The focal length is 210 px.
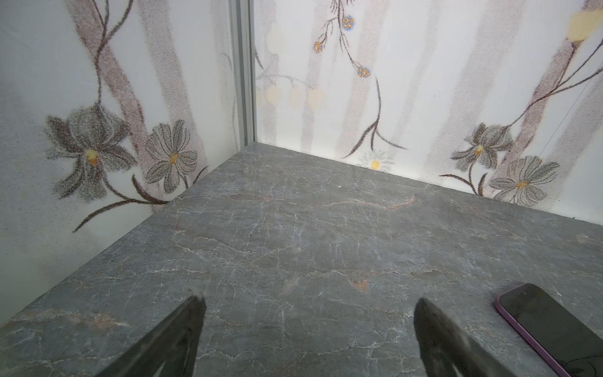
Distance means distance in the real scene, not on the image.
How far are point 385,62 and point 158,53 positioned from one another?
0.371 metres

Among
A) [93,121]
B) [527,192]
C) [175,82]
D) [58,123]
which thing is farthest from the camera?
[527,192]

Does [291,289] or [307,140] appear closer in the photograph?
[291,289]

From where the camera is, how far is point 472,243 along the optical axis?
30.5 cm

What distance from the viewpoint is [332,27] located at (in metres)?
0.391

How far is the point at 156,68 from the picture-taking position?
28.9cm

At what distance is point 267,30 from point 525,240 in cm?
56.1

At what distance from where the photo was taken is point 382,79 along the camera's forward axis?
0.410 m

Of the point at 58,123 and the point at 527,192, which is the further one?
the point at 527,192

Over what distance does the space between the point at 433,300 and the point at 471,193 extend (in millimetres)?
332

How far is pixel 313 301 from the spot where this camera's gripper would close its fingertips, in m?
0.132

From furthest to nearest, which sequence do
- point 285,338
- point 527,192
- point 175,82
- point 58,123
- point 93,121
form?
point 527,192
point 175,82
point 93,121
point 58,123
point 285,338

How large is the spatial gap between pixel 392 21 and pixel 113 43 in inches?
15.99

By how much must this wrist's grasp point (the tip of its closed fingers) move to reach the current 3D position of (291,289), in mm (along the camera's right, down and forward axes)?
(-17, 50, 127)

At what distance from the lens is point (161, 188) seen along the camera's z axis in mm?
337

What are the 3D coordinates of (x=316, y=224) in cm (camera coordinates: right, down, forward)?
(1.1, 5.2, 30.1)

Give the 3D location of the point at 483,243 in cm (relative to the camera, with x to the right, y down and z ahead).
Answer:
(25.5, 7.9, 30.6)

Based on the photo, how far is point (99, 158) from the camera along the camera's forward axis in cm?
24.9

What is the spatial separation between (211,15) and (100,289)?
15.54 inches

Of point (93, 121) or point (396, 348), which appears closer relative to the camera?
point (396, 348)

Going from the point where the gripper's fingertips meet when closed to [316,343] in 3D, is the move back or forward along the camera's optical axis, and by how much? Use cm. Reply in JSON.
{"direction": "forward", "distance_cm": 9.0}

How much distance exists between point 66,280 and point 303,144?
0.423m

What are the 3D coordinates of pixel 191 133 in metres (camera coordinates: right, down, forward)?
(-0.207, -0.087, 0.371)

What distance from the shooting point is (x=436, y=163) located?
17.82 inches

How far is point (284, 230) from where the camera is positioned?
0.285 meters

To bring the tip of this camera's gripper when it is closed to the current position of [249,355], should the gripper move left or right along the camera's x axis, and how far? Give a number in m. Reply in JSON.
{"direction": "left", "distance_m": 0.048}

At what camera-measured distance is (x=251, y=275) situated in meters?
0.228
